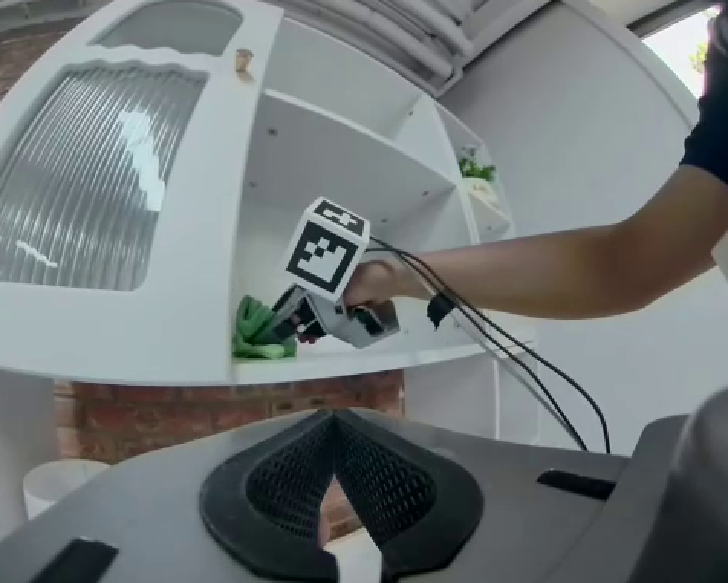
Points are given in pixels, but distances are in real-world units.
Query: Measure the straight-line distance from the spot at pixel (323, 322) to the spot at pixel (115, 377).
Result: approximately 0.184 meters
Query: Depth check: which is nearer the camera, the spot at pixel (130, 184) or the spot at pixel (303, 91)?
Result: the spot at pixel (130, 184)
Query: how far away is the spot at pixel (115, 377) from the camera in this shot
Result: approximately 0.088 meters
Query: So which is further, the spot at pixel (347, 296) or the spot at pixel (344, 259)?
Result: the spot at pixel (347, 296)
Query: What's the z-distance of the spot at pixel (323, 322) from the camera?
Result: approximately 0.235 meters
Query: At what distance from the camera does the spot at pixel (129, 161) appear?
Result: approximately 0.114 meters
